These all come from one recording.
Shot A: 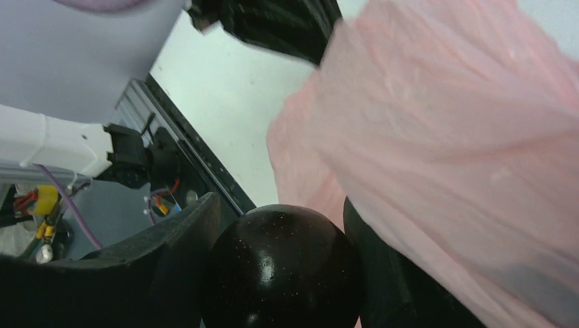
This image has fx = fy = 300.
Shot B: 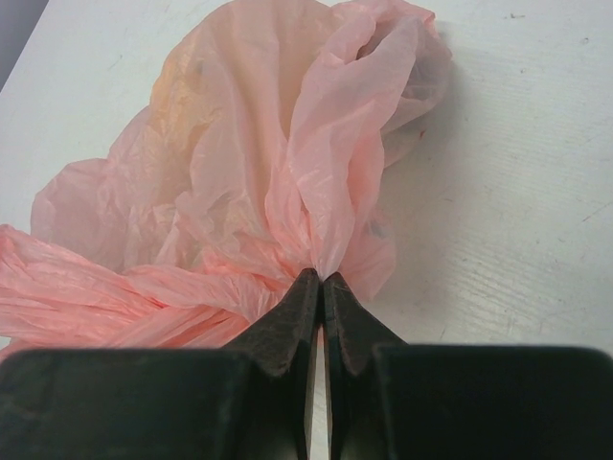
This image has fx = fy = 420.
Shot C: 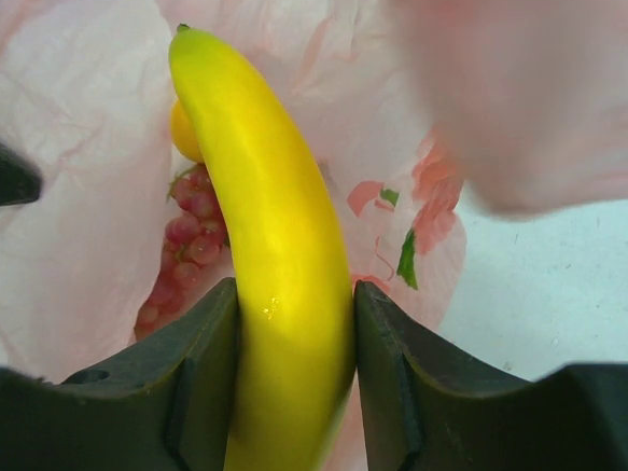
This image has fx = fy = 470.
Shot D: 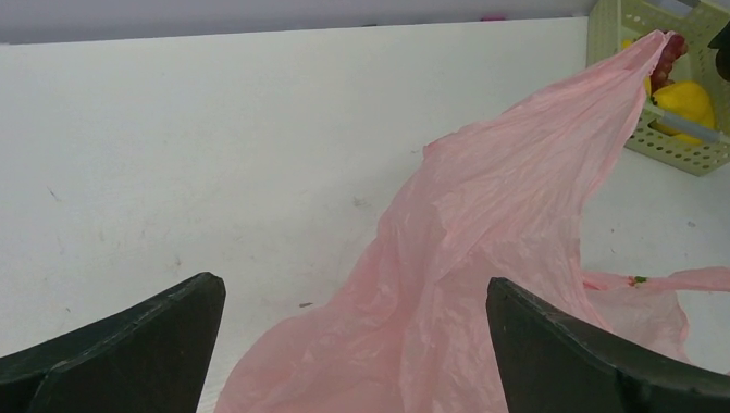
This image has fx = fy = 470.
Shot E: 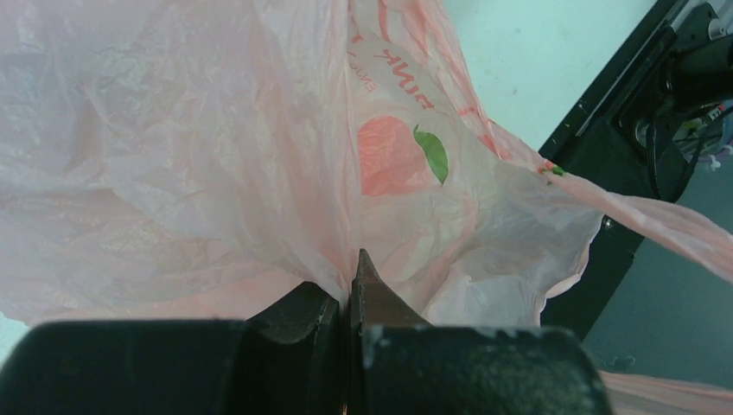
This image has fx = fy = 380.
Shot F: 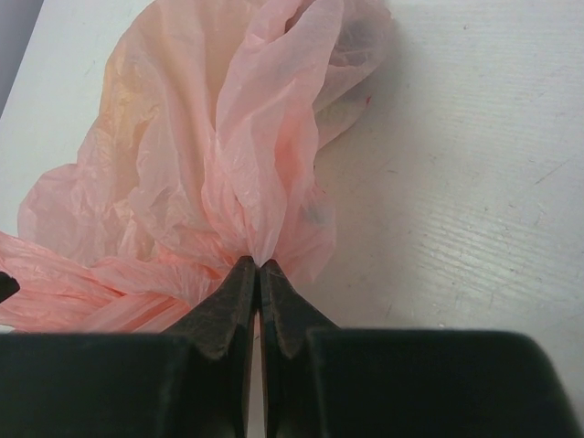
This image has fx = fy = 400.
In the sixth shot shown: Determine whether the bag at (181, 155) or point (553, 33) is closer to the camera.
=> The bag at (181, 155) is in front.
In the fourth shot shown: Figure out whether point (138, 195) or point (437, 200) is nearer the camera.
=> Point (437, 200), I think.
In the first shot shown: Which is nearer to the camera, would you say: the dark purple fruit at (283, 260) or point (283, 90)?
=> Should be the dark purple fruit at (283, 260).
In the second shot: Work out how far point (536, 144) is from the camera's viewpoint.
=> Estimated at 0.246 m.
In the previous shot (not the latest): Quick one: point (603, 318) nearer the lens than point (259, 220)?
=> no
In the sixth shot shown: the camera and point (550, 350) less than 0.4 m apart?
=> yes
